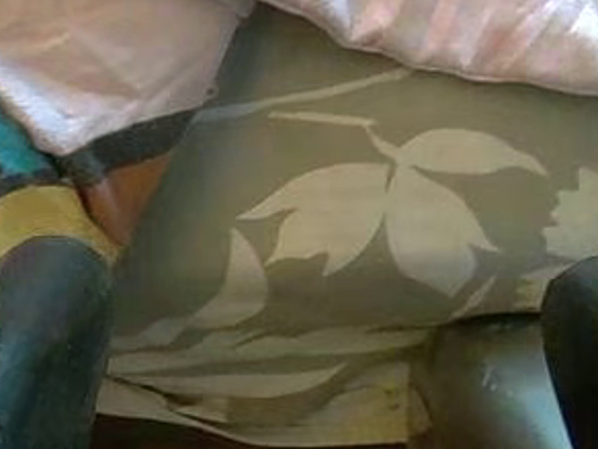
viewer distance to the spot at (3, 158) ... 18.9 cm.
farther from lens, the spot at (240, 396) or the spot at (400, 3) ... The spot at (240, 396).
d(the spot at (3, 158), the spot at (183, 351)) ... 14.4 cm.
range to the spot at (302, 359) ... 33.5 cm.
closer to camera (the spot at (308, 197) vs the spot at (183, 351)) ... The spot at (308, 197).
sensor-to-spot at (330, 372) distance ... 35.6 cm.
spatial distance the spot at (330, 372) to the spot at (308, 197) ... 12.6 cm.
